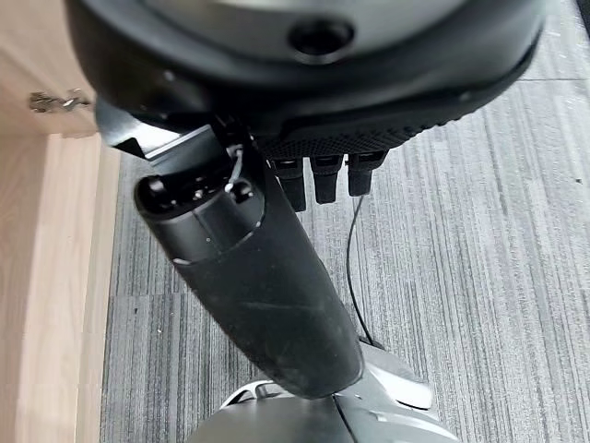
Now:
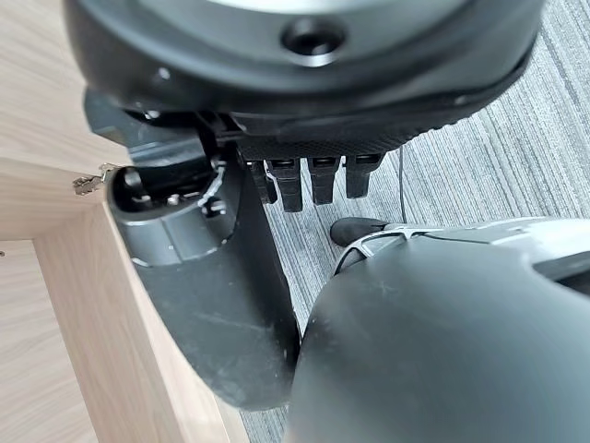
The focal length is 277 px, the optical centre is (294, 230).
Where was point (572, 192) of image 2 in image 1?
[487, 286]
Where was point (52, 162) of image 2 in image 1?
[21, 59]
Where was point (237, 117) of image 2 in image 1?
on the gripper
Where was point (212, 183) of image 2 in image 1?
moved
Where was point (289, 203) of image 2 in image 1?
on the gripper
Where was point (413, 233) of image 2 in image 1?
hidden
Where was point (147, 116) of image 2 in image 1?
moved
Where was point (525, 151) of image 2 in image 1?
[458, 240]
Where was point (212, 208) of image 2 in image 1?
moved
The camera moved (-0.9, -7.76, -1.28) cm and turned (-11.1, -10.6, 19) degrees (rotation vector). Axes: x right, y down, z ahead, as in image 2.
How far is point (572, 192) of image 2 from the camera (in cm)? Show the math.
In image 1: (487, 286)
Lens distortion: small
Without the rotation = (487, 286) rotated by (11.1, 10.6, -19) degrees = (576, 151)
Parallax in y = 151 - 192 = -41 px
Pixels from centre = 151 - 230 = -79 px
Depth = (focal length * move down - pixels from centre * move ahead) / parallax = (277 * (-7.76) - (-79) * (-1.28)) / (-41) = (-2149.52 - 101.12) / (-41) = -2250.64 / (-41) = 54.9 cm
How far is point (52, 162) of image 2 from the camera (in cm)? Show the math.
In image 1: (21, 59)
Lens distortion: too large to triangulate
Depth ≈ 38.9 cm
